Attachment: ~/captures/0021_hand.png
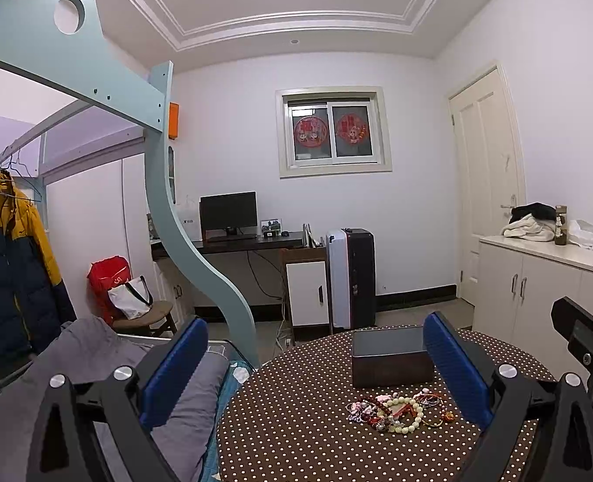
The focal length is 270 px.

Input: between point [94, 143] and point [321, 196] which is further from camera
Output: Point [321, 196].
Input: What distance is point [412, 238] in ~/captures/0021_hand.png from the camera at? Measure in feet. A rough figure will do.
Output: ~8 feet.
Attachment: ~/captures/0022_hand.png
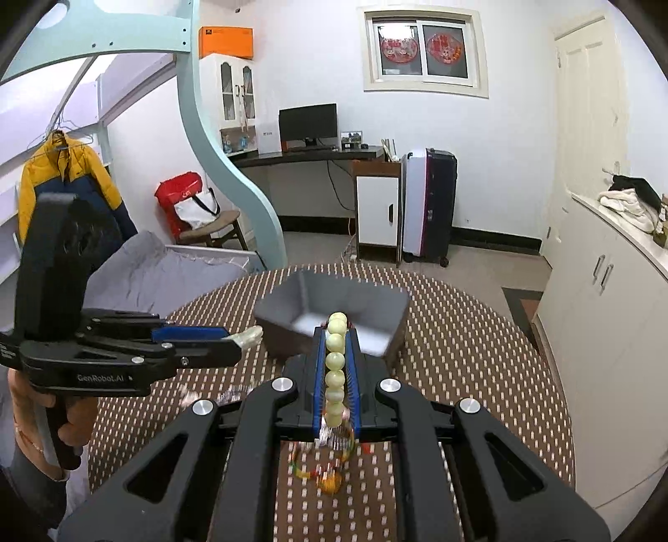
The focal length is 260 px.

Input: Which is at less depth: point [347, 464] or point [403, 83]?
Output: Point [347, 464].
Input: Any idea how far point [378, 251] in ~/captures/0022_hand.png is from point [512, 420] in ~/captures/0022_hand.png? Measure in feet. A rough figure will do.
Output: ~6 feet.
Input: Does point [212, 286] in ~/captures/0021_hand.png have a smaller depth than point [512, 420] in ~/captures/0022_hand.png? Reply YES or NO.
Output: NO.
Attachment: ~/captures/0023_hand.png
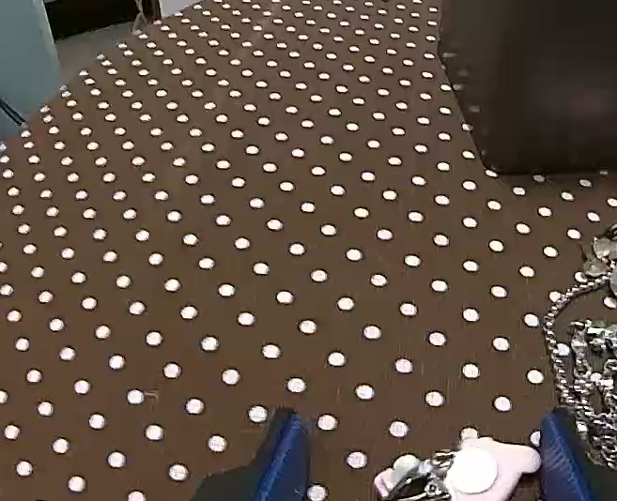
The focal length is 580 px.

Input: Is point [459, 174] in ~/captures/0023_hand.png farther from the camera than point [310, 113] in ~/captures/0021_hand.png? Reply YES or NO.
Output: NO.
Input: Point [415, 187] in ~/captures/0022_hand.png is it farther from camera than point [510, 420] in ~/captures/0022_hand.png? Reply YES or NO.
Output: YES.
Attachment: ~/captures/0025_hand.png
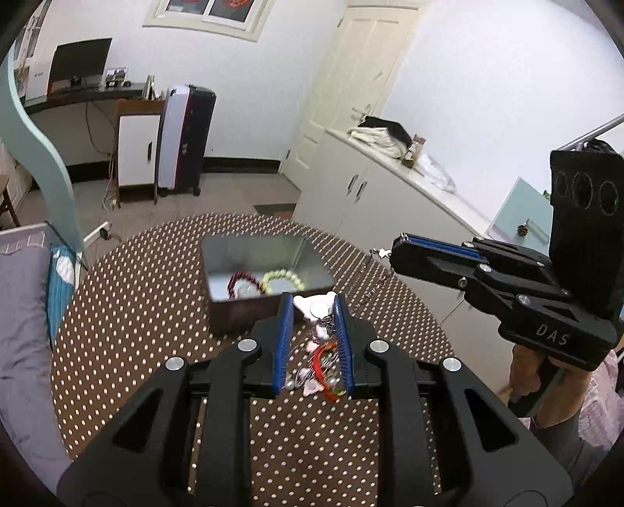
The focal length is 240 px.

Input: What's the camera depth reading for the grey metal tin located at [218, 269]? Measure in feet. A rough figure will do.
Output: ~1 foot.
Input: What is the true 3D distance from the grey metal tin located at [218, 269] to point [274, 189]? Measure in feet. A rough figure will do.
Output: ~6 feet.
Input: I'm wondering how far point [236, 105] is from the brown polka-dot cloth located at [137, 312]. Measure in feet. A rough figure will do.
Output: ~7 feet.
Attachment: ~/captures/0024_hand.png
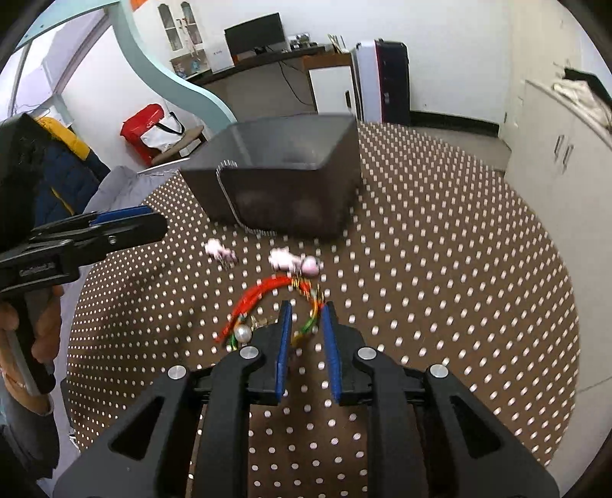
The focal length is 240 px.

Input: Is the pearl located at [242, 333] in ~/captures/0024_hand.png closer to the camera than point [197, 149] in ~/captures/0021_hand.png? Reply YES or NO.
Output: YES.
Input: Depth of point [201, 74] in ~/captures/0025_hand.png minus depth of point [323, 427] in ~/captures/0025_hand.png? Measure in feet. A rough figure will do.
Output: ~4 feet.
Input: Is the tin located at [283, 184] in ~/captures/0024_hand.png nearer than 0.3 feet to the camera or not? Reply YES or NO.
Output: NO.
